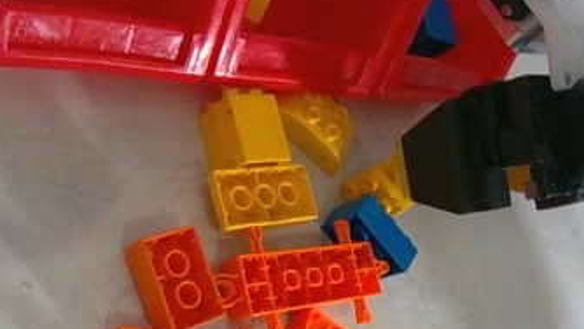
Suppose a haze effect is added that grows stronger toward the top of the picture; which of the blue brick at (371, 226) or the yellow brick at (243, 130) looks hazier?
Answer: the yellow brick
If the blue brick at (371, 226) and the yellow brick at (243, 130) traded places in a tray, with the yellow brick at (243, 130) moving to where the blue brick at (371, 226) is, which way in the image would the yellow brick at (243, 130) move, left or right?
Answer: right
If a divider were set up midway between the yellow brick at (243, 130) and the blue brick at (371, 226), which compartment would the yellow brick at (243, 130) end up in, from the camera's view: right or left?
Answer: left
